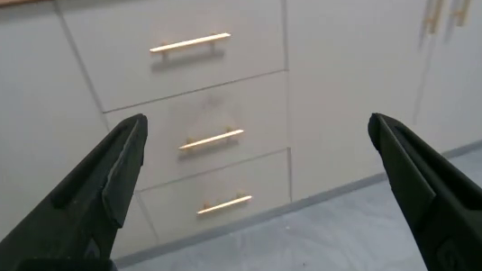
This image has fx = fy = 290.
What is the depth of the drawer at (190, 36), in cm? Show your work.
Physical size ≈ 40.1 cm
Edge pixels: (80, 55), (281, 22)
Size in pixels = sqrt((281 - 80)^2 + (55 - 22)^2) = 204 px
Distance from the camera = focal length * physical size / size in pixels = 290 * 40.1 / 204 = 57.0 cm
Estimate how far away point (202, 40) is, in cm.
57.4
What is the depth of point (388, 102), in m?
0.85
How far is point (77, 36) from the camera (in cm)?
51.6
